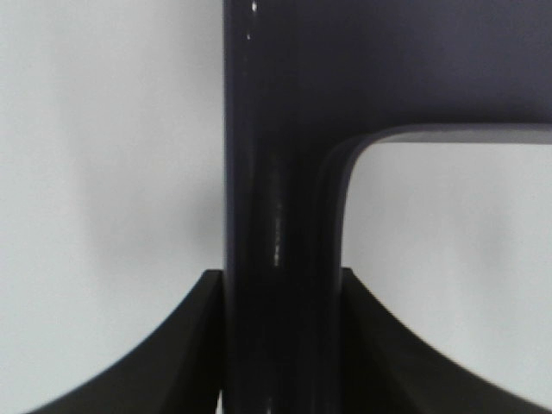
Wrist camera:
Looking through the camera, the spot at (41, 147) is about 175 millimeters away.
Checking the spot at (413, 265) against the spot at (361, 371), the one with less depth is the spot at (361, 371).
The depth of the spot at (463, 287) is 202 millimeters.
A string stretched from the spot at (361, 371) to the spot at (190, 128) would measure 122 millimeters.
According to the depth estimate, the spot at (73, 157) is 176 millimeters from the camera.
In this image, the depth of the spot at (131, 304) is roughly 189 millimeters.
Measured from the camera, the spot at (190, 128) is 177 millimeters away.
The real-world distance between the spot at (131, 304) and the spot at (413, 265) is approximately 129 millimeters.
